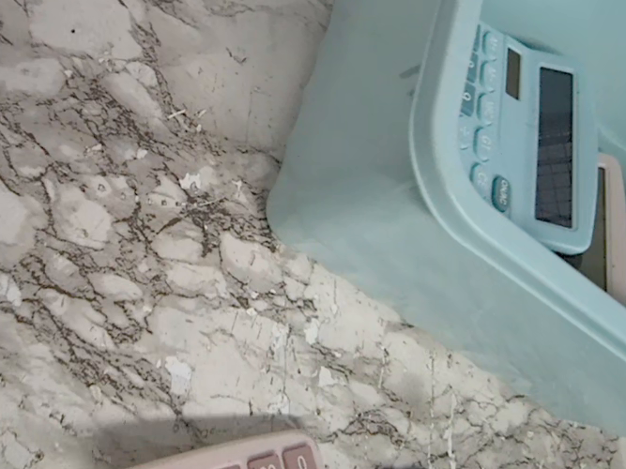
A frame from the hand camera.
Compute the depth of the point at column 503, row 333 in camera coordinates.
(A) 0.327m (B) 0.157m
A
Give the depth of the point at column 141, row 294 relative to the camera.
(A) 0.460m (B) 0.297m
B
More than 0.2m between the camera and the point at column 80, row 3?
(A) No (B) Yes
B
Tell me the distance between the camera and the point at column 251, row 109.
(A) 0.534m (B) 1.234m (C) 0.351m (D) 0.812m
C
which one is more distant the point at column 232, row 178 or the point at column 484, row 383
(A) the point at column 232, row 178 (B) the point at column 484, row 383
B
0.5m: is the point at column 389, row 152 farther than that from the camera?
(A) Yes (B) No
B
Measure how far the point at column 251, row 109 and the point at column 389, row 152 are from each other.
(A) 0.065m (B) 0.216m (C) 0.118m (D) 0.036m
C
how far is it the point at column 80, row 3 to the point at column 232, row 178
(A) 0.118m (B) 0.178m
A
